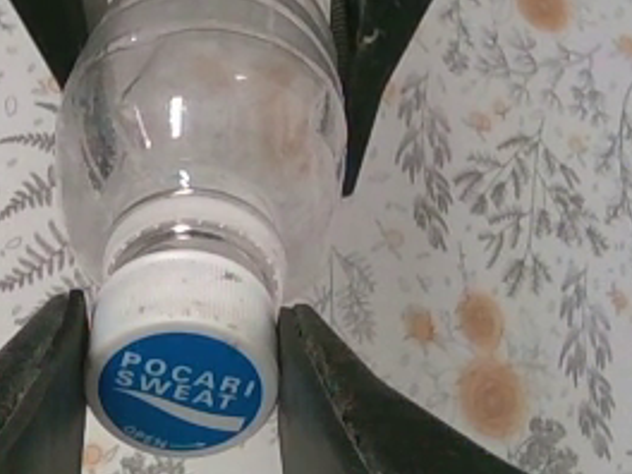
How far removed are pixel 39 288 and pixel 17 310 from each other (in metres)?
0.014

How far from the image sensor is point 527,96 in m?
0.591

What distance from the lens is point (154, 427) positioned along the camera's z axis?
14.1cm

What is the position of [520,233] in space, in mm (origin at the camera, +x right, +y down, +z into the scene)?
(115, -2, 557)

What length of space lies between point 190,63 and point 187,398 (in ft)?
0.223

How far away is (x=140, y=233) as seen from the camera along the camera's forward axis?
14.9cm

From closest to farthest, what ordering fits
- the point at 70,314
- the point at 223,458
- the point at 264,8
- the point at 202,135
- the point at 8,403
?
1. the point at 8,403
2. the point at 70,314
3. the point at 202,135
4. the point at 264,8
5. the point at 223,458

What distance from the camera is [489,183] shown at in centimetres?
55.9

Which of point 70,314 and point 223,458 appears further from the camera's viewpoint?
point 223,458

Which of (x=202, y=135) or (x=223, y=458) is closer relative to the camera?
(x=202, y=135)

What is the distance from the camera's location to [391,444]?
9.1 centimetres

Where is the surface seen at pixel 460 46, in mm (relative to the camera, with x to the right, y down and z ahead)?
(86, -115, 582)

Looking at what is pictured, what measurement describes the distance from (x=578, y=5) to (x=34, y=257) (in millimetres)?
397

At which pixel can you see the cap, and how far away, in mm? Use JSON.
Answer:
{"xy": [180, 374], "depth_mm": 136}

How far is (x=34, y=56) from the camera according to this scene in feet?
1.510

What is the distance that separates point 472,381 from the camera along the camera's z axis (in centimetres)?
51.5

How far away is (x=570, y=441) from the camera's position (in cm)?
53.0

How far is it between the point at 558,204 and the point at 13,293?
323 mm

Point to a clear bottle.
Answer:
(202, 123)
